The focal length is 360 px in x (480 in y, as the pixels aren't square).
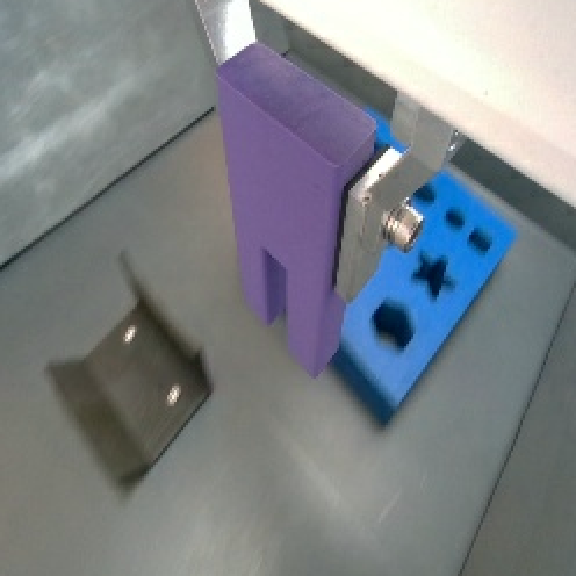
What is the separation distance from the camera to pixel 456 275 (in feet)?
1.269

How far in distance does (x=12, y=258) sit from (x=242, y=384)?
0.314m

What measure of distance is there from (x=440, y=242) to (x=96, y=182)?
0.437 metres

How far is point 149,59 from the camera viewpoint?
512 millimetres

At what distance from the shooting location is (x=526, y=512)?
1.014 ft

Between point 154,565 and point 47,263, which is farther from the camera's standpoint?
point 47,263

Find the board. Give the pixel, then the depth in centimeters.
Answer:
[426,305], 36.9 centimeters

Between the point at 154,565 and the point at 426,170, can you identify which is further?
the point at 154,565

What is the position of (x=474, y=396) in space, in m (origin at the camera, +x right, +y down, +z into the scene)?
(0.197, 0.085, 0.383)

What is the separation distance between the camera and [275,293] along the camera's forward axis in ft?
0.579

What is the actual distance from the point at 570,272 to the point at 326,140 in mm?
489

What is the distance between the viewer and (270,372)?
0.386m

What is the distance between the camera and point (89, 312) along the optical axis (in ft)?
1.340

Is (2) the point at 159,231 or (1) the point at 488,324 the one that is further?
(2) the point at 159,231

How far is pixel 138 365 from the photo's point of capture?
0.375 metres

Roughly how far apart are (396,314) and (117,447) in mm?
285

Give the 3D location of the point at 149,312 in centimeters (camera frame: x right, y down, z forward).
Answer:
(-14.6, 1.9, 37.8)

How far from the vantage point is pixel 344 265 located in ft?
0.400
